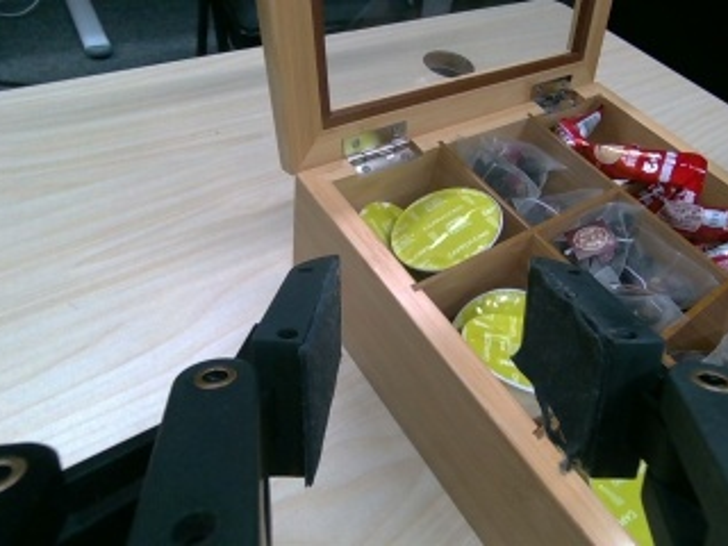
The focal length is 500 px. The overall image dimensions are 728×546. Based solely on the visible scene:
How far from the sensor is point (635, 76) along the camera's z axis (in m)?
0.497

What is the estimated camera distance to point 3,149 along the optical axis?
32.2cm

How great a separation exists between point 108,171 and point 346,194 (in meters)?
0.174

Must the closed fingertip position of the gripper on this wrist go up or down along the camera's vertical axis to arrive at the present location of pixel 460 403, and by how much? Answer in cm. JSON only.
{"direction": "down", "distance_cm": 4.0}

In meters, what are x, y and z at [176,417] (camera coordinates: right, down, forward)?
(-0.023, 0.018, 0.063)

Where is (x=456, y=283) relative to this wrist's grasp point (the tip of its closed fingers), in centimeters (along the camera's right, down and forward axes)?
(2.3, -0.3, 9.8)

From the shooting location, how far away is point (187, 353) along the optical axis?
24.8 centimetres

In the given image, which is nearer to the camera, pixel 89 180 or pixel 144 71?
pixel 89 180

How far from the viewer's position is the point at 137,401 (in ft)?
0.757

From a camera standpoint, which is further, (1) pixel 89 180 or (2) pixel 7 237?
(1) pixel 89 180

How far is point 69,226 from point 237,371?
0.875ft

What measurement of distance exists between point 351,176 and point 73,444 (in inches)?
6.60

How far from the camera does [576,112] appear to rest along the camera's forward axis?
31.0 centimetres

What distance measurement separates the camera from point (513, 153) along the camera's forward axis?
0.273 meters

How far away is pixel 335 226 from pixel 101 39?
5.395 ft

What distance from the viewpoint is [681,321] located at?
0.646 ft

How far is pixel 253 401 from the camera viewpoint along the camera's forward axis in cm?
6.6

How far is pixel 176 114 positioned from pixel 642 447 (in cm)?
36.8

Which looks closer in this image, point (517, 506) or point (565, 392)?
point (565, 392)

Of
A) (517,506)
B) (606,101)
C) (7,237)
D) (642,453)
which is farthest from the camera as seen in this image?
(606,101)

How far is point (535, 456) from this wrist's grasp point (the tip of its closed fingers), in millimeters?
79

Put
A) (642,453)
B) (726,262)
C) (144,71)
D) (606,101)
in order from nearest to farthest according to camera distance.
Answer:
(642,453)
(726,262)
(606,101)
(144,71)

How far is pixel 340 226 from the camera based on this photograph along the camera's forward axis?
0.212m

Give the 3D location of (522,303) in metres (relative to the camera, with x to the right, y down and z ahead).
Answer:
(0.071, 0.014, 0.217)

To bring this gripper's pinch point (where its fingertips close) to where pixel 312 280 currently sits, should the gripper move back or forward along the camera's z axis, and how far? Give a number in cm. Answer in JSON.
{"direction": "back", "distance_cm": 1.7}

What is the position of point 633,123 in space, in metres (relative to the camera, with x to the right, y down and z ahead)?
(0.170, -0.094, 0.301)

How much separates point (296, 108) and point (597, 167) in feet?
0.539
